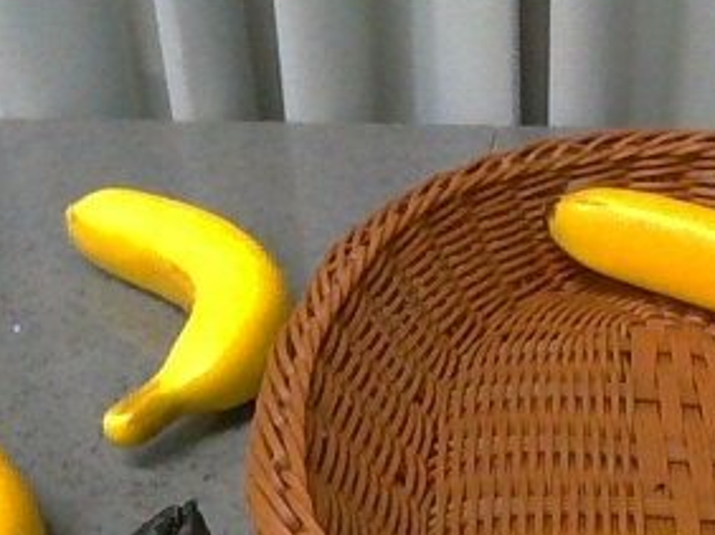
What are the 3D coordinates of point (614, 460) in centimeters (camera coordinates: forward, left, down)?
(32.6, -8.6, 6.4)

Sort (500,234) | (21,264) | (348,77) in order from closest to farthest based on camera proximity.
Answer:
(500,234) < (21,264) < (348,77)

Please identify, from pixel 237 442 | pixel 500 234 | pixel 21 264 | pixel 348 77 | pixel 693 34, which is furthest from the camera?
pixel 348 77

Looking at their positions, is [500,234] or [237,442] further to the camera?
[500,234]

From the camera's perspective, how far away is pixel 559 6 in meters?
0.610

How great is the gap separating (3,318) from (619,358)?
0.270 meters

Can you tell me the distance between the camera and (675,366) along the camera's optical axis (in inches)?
14.51

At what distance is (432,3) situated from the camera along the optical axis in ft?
2.096

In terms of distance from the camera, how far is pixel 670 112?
64.9 centimetres

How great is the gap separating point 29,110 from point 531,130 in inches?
12.86

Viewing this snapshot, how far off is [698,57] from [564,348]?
0.321m

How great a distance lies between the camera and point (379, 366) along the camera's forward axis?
34.1cm

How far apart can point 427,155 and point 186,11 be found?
17.9 cm

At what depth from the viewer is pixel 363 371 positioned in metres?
0.330

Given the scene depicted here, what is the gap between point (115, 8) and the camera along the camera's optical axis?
68.7 cm

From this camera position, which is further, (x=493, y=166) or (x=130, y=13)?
(x=130, y=13)

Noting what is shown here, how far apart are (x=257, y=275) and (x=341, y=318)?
0.085m

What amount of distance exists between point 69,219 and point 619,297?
25.7cm

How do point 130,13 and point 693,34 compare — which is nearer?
point 693,34

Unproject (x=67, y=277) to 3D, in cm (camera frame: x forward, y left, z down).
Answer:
(49.9, 13.4, 0.5)

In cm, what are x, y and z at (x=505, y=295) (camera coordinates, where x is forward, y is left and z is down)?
(41.2, -6.2, 1.2)

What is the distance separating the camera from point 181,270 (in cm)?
43.0

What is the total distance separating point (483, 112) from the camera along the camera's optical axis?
653 millimetres
